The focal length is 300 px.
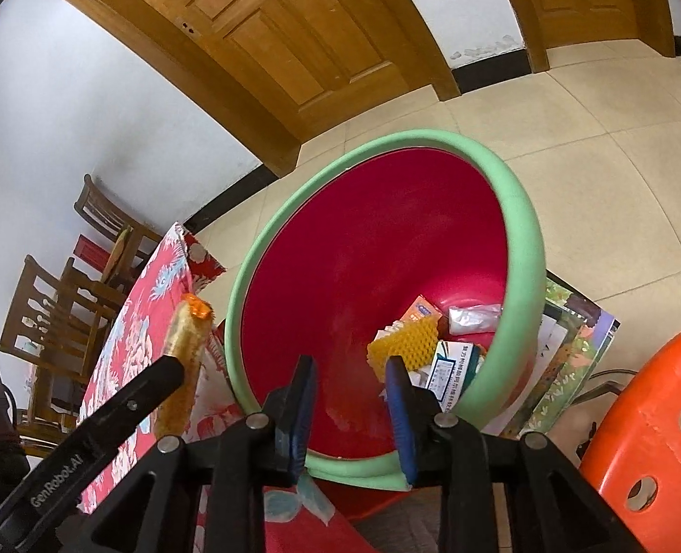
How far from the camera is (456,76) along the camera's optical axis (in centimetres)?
94.4

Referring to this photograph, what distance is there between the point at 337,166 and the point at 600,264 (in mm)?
648

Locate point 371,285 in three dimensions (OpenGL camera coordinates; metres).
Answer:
(0.036, -0.010, -0.352)

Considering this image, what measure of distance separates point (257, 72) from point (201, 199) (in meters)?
0.829

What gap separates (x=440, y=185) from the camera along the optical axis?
228mm

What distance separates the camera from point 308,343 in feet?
1.014

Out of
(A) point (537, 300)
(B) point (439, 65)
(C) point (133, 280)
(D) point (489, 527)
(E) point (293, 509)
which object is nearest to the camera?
(D) point (489, 527)

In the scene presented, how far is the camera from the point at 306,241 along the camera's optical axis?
11.64 inches

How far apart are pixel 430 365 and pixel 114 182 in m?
2.026

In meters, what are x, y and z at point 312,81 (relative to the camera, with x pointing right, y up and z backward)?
(-0.142, 0.930, -1.217)

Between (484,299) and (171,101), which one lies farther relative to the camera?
(171,101)

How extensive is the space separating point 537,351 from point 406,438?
1.026 feet

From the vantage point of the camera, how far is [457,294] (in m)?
0.364

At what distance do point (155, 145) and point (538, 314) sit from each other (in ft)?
5.706

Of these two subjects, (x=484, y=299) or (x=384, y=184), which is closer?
(x=384, y=184)

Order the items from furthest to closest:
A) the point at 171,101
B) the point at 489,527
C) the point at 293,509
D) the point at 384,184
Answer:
the point at 171,101 → the point at 384,184 → the point at 293,509 → the point at 489,527

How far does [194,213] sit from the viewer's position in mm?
1738

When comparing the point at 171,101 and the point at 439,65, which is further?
the point at 171,101

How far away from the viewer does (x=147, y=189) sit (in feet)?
5.032

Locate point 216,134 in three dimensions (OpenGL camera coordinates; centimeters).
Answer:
(-60.6, 69.5, -126.7)

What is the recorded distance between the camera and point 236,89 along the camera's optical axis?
1.187 m

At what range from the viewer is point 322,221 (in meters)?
0.290

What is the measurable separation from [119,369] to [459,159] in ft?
1.582
